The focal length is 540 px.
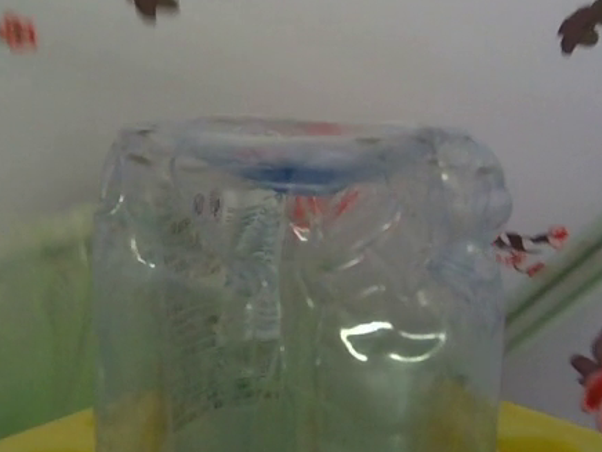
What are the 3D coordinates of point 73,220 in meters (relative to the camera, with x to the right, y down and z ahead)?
(-0.090, -0.002, 0.209)

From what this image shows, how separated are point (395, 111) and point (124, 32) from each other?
0.607 feet

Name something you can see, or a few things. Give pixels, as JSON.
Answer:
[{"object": "clear bottle", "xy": [296, 342]}]

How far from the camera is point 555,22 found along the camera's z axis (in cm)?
33.9

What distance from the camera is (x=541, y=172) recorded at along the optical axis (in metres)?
0.430

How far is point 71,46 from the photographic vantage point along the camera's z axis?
311mm

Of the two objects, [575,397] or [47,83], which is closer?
[47,83]

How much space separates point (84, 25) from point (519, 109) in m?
0.296

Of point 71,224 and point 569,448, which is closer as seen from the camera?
point 569,448

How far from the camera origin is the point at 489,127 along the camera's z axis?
0.393 meters

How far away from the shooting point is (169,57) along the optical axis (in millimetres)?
324

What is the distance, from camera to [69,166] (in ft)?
1.219

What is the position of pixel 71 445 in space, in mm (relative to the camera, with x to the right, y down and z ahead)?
(-31, 29, 72)

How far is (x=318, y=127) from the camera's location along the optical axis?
375 mm

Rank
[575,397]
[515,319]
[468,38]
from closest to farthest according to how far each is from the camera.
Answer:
[468,38]
[575,397]
[515,319]

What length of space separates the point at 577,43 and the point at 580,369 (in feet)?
0.973

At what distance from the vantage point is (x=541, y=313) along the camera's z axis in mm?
527
